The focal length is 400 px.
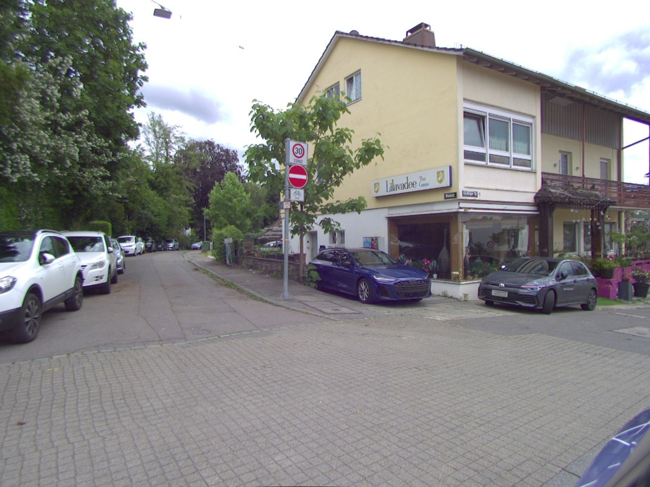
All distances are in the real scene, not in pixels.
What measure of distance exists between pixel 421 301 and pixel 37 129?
10930 mm

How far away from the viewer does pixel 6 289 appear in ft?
16.6

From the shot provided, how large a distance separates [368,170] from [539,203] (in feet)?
20.1

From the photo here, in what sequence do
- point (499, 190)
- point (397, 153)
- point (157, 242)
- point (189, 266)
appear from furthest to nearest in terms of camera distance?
point (157, 242) > point (189, 266) > point (397, 153) > point (499, 190)

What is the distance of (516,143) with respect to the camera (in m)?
14.4

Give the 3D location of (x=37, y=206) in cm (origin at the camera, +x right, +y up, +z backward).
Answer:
(-845, 104, -1138)

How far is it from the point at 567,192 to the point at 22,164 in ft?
54.7

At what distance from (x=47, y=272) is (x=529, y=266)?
12594mm

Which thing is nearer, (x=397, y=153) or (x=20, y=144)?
(x=20, y=144)

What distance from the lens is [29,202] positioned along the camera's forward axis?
1068 cm

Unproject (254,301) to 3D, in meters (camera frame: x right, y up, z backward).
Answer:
(-1.71, -1.36, -9.69)

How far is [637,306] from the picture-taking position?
46.0ft

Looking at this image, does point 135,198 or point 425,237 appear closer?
point 425,237

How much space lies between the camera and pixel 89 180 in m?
12.9

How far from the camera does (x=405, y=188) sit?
13833 millimetres

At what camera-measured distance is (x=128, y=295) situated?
10.0 meters

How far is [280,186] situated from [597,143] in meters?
17.2

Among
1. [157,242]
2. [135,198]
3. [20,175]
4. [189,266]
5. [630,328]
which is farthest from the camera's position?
[157,242]

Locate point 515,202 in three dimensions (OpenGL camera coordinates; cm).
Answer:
(643, 135, -1407)

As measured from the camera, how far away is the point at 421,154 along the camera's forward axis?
13.4 m

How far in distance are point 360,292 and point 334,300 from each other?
3.57 feet

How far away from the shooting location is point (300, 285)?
479 inches

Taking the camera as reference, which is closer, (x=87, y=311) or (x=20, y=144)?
(x=87, y=311)
